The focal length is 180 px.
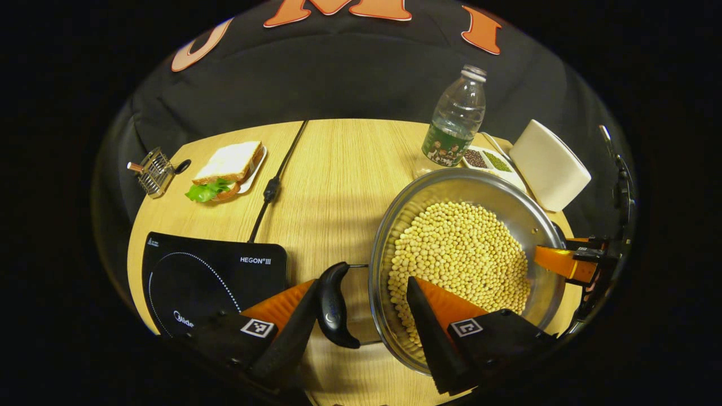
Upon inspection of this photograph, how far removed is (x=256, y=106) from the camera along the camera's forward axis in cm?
34.8

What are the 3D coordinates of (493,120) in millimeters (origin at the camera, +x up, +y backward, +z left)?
(279, -369, -392)

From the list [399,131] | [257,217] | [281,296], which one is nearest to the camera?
[281,296]

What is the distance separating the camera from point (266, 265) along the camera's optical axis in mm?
141

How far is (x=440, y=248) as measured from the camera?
186mm

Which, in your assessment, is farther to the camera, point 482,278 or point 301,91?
point 301,91

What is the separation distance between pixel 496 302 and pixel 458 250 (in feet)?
0.324

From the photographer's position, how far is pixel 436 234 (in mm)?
196

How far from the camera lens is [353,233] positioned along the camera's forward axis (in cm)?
22.0

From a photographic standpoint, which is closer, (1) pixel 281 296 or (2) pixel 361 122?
(1) pixel 281 296

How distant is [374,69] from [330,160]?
0.881 feet

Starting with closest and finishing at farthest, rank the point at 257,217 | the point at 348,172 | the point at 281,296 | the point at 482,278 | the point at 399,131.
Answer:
the point at 281,296 < the point at 482,278 < the point at 257,217 < the point at 348,172 < the point at 399,131

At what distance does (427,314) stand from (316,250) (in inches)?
5.96

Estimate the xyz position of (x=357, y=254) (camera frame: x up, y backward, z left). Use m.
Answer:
(-0.067, -0.202, 0.003)

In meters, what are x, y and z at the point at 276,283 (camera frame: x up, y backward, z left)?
(-0.079, -0.131, 0.074)

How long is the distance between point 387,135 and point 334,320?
38.4cm

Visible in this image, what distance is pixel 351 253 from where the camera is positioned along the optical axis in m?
0.202

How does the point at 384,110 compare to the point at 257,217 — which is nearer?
the point at 257,217

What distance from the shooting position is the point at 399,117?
426 millimetres

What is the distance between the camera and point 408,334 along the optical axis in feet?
0.409

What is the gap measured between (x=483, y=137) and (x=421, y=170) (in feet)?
1.165

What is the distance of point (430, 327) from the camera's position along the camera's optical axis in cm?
7.0

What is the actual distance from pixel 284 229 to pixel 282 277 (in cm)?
9.2
